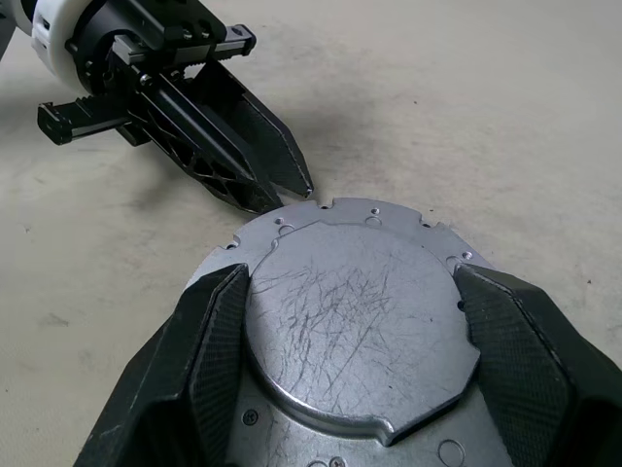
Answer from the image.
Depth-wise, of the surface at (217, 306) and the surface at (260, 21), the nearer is the surface at (217, 306).
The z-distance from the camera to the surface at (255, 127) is 16.6 centimeters.
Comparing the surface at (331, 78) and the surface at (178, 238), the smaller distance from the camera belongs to the surface at (178, 238).
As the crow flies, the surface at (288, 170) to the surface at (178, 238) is 5.4 centimeters.
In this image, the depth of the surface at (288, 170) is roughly 16.6 centimeters.
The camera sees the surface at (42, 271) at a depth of 14.5 centimeters.
